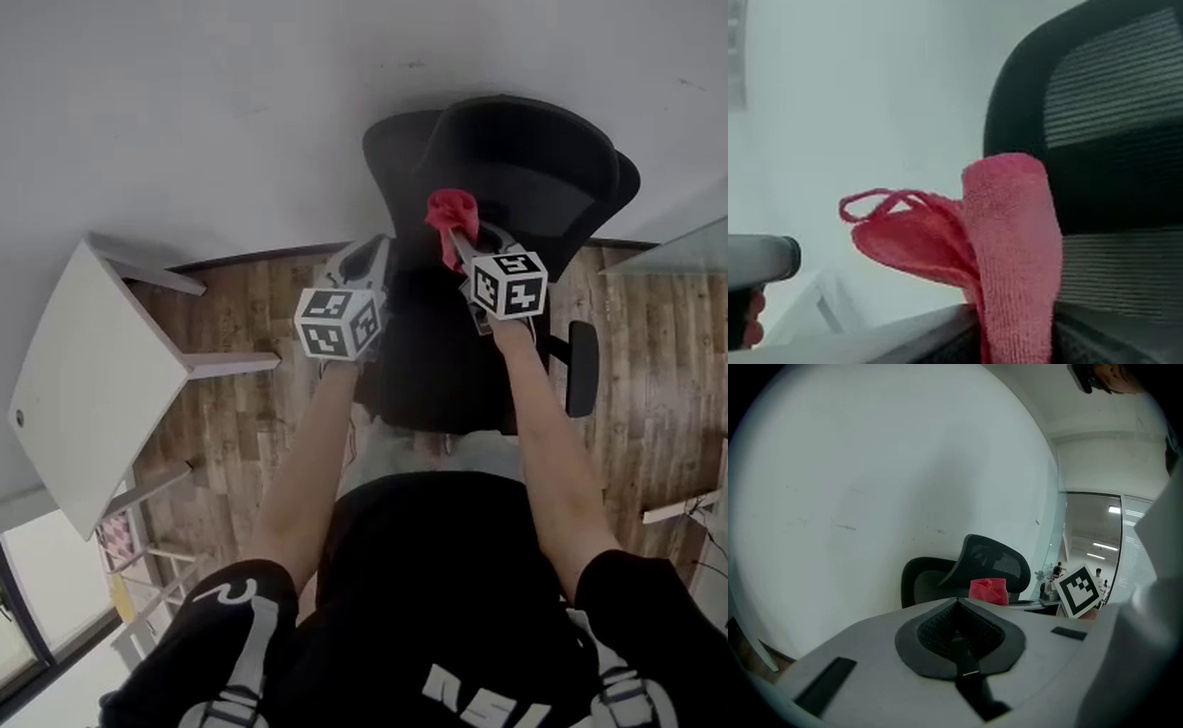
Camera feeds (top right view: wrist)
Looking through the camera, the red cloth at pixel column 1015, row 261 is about 8.4 cm away.
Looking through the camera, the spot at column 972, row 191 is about 9.4 cm away.
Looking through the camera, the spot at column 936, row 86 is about 39.8 cm away.
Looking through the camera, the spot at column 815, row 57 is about 62.1 cm away.
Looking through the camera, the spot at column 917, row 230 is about 12.1 cm away.
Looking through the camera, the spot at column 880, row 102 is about 50.0 cm away.
